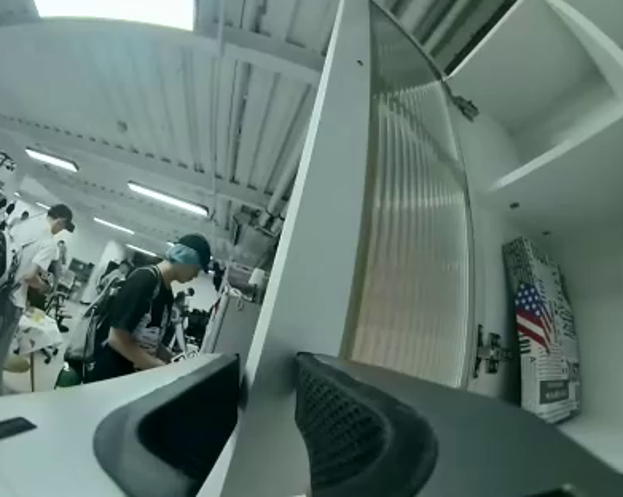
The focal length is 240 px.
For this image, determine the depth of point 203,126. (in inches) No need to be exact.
79
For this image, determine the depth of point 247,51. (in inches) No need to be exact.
43
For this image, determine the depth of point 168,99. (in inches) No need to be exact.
67
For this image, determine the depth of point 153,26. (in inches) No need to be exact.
35
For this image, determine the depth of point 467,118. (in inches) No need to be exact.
16
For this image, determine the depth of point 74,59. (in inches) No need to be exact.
46
